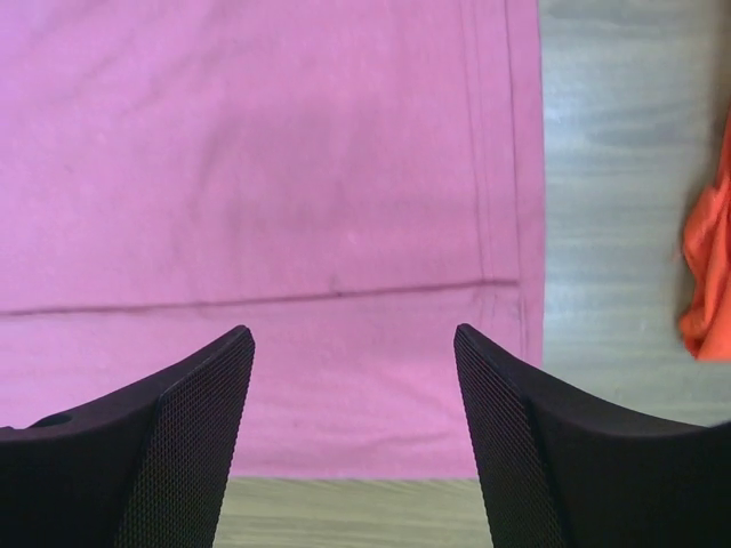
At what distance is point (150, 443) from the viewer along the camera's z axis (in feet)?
0.27

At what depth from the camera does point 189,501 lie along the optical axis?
98 millimetres

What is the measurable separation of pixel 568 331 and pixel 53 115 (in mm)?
311

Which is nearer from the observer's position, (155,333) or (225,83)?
(225,83)

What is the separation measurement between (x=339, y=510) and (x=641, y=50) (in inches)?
12.75

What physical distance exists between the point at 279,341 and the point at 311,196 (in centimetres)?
9.1

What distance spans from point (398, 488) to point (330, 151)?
0.22 metres

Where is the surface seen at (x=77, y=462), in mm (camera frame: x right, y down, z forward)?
(-41, 26, 62)

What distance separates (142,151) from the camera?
245 millimetres

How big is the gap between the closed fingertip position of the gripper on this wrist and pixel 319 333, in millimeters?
124

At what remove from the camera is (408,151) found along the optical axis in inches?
9.25

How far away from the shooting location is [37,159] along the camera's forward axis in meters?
0.25

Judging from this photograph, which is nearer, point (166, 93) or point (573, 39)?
point (573, 39)

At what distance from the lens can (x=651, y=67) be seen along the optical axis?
21.6 centimetres

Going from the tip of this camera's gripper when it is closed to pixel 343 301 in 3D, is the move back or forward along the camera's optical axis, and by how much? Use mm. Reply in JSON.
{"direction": "forward", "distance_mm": 114}

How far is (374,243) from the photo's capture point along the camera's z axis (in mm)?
251

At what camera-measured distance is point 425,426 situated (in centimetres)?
28.4

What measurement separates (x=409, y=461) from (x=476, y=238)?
6.01 inches

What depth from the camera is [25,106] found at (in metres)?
0.24

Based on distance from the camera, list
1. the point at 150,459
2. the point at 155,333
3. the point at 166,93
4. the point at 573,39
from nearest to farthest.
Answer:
1. the point at 150,459
2. the point at 573,39
3. the point at 166,93
4. the point at 155,333

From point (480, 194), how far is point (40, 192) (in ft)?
0.81

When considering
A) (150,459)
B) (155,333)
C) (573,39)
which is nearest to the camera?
(150,459)

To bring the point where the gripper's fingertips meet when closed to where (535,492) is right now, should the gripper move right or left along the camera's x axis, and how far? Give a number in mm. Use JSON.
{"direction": "right", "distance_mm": 35}

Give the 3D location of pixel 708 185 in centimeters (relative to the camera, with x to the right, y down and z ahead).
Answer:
(17.5, -4.7, 22.9)

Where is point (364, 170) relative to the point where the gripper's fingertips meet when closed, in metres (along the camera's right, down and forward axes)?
(0.004, -0.076, 0.091)

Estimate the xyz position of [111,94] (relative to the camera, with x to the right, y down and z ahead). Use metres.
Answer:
(-0.137, -0.098, 0.238)

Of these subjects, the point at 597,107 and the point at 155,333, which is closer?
the point at 597,107
